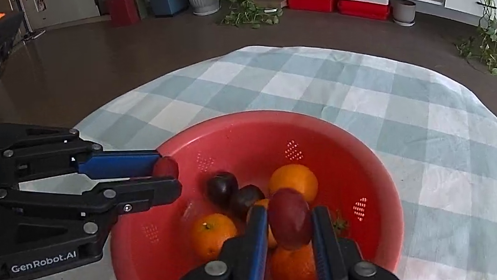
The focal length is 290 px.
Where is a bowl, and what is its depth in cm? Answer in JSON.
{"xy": [249, 143], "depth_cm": 25.1}
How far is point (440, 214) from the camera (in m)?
0.222
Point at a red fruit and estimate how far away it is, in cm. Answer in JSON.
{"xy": [290, 223], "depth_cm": 11.6}
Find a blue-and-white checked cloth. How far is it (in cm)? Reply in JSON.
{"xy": [487, 219], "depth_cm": 21.0}
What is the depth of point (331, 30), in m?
1.680
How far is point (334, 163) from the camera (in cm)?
22.5
